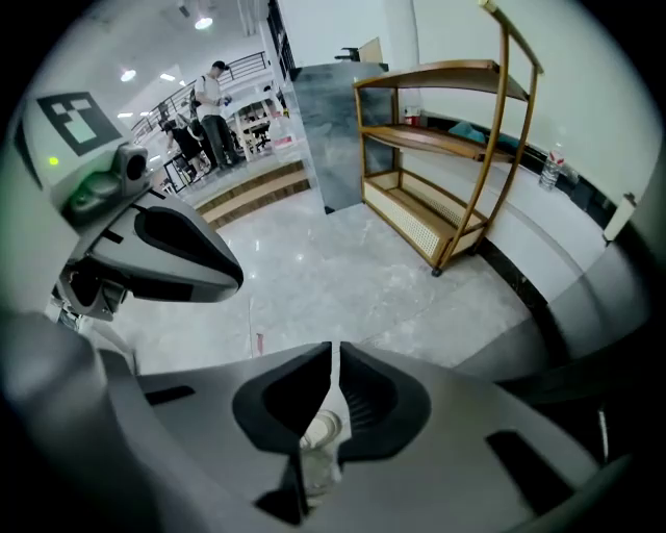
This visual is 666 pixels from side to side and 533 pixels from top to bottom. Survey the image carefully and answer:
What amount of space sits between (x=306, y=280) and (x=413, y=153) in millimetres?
941

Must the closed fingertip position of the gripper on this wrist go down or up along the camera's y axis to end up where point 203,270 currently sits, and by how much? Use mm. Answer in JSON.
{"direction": "up", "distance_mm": 51}

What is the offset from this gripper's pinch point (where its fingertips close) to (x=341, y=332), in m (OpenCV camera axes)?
(0.030, 0.181, 0.425)

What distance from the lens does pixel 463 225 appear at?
1.312 ft

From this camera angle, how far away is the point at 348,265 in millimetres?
716

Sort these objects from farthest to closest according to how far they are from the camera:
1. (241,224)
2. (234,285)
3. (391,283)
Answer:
1. (241,224)
2. (391,283)
3. (234,285)

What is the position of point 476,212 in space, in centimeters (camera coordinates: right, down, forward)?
(63.1, -24.1, 54.7)

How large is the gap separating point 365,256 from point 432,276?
1.014 ft

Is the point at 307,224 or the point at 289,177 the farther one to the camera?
the point at 289,177

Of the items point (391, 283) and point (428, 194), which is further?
point (428, 194)

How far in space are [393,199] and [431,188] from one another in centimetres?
29.3

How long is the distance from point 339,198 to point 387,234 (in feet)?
1.330

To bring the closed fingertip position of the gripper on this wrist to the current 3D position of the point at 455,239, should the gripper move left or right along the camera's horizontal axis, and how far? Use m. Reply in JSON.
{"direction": "right", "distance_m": 0.409}

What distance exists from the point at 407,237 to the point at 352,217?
15.52 inches

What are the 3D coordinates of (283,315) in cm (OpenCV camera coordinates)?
(-21.2, 20.3, 61.2)

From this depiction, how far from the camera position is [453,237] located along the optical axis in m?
0.459

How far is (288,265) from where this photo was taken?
784 millimetres

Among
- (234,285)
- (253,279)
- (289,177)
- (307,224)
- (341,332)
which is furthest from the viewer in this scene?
(289,177)

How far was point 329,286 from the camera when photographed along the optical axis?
0.664 m

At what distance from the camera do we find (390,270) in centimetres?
66.1

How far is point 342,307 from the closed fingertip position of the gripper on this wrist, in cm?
49.9

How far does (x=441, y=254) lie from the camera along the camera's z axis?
0.515 m

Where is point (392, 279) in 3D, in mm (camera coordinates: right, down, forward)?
(238, 54, 629)

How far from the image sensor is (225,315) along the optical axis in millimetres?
651

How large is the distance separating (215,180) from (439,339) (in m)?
2.541

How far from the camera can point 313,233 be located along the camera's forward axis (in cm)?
91.8

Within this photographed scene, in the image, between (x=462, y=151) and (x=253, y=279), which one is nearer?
(x=462, y=151)
